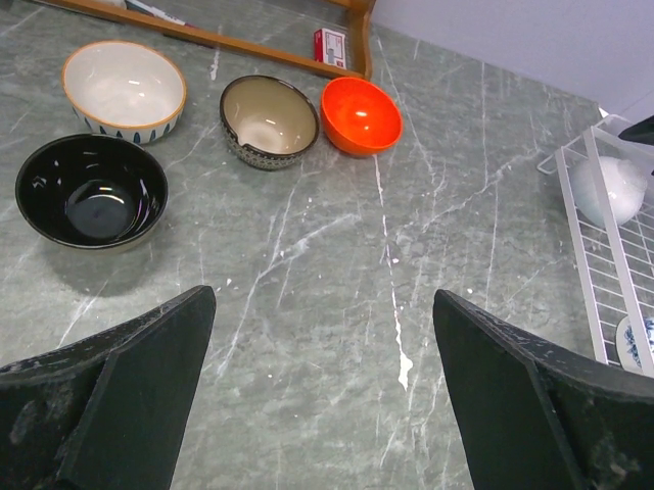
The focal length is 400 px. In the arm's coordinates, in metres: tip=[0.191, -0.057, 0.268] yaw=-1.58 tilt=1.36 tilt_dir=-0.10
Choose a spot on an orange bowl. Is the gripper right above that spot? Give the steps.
Orange bowl: pixel (362, 117)
Spot straight below the gripper: (217, 387)
Error right in the picture ≈ 0.141 m
Error up in the picture ≈ 0.350 m
Picture right, in the arm's axes = (cos(yaw), sin(yaw)) = (cos(-1.58), sin(-1.58)) = (-0.009, -1.000)
Picture up, in the arm's axes = (-sin(yaw), cos(yaw)) = (1.000, -0.009)
Move = error right * picture right + error up * picture up = 0.141 * (-0.009, -1.000) + 0.350 * (1.000, -0.009) = (0.349, -0.144) m
Target = tip + move = (0.191, -0.057) + (0.349, -0.144) = (0.540, -0.201) m
Length of the move = sqrt(0.349^2 + (-0.144)^2) = 0.378 m
Lined up (within 0.02 m)? 0.378 >= 0.02, so no
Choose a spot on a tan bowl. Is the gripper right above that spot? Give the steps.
Tan bowl: pixel (269, 119)
Spot straight below the gripper: (217, 387)
Error right in the picture ≈ 0.017 m
Error up in the picture ≈ 0.306 m
Picture right, in the arm's axes = (cos(yaw), sin(yaw)) = (cos(-1.58), sin(-1.58)) = (-0.009, -1.000)
Picture up, in the arm's axes = (-sin(yaw), cos(yaw)) = (1.000, -0.009)
Move = error right * picture right + error up * picture up = 0.017 * (-0.009, -1.000) + 0.306 * (1.000, -0.009) = (0.306, -0.020) m
Target = tip + move = (0.191, -0.057) + (0.306, -0.020) = (0.497, -0.077) m
Length of the move = sqrt(0.306^2 + (-0.020)^2) = 0.307 m
Lined up (within 0.02 m)? 0.307 >= 0.02, so no
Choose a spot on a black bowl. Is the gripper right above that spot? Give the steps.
Black bowl: pixel (92, 191)
Spot straight below the gripper: (217, 387)
Error right in the picture ≈ -0.141 m
Error up in the picture ≈ 0.163 m
Picture right, in the arm's axes = (cos(yaw), sin(yaw)) = (cos(-1.58), sin(-1.58)) = (-0.009, -1.000)
Picture up, in the arm's axes = (-sin(yaw), cos(yaw)) = (1.000, -0.009)
Move = error right * picture right + error up * picture up = -0.141 * (-0.009, -1.000) + 0.163 * (1.000, -0.009) = (0.164, 0.140) m
Target = tip + move = (0.191, -0.057) + (0.164, 0.140) = (0.355, 0.083) m
Length of the move = sqrt(0.164^2 + 0.140^2) = 0.216 m
Lined up (within 0.02 m)? 0.216 >= 0.02, so no
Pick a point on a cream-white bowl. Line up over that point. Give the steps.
Cream-white bowl: pixel (124, 87)
Spot straight below the gripper: (217, 387)
Error right in the picture ≈ -0.143 m
Error up in the picture ≈ 0.298 m
Picture right, in the arm's axes = (cos(yaw), sin(yaw)) = (cos(-1.58), sin(-1.58)) = (-0.009, -1.000)
Picture up, in the arm's axes = (-sin(yaw), cos(yaw)) = (1.000, -0.009)
Move = error right * picture right + error up * picture up = -0.143 * (-0.009, -1.000) + 0.298 * (1.000, -0.009) = (0.299, 0.140) m
Target = tip + move = (0.191, -0.057) + (0.299, 0.140) = (0.490, 0.083) m
Length of the move = sqrt(0.299^2 + 0.140^2) = 0.330 m
Already lined up (within 0.02 m)? 0.330 >= 0.02, so no
